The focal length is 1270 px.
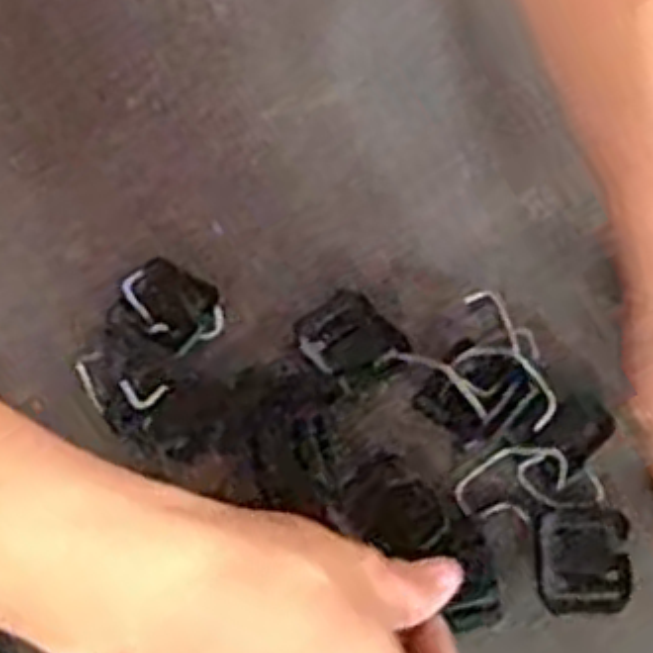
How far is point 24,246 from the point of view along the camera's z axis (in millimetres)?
445

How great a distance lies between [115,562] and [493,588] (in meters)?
0.151

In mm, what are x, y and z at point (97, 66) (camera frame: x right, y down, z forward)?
(-82, -93, 475)

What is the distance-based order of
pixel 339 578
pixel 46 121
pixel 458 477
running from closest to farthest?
pixel 339 578, pixel 458 477, pixel 46 121

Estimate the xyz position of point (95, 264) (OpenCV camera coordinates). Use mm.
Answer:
(-78, -21, 444)

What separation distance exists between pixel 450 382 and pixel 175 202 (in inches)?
4.66

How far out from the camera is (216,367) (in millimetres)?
425

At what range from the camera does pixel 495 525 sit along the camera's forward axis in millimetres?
403

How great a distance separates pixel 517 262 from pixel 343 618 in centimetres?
15.7

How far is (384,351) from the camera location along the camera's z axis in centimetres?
41.9

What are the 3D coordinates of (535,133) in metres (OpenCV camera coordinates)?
(0.072, -0.067, 0.440)

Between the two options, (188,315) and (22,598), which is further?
(188,315)

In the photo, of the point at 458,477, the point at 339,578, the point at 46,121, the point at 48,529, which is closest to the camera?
the point at 48,529

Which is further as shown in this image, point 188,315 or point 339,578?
point 188,315

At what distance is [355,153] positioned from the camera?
0.455 meters

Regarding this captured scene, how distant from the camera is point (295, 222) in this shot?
0.447 meters

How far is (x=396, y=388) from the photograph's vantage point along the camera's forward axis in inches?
16.33

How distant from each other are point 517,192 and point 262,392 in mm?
111

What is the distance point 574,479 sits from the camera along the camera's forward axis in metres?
0.403

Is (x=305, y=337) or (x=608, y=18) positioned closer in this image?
(x=608, y=18)

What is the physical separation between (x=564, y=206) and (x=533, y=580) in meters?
0.127

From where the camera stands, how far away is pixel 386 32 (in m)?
0.468

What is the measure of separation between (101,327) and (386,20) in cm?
15.2
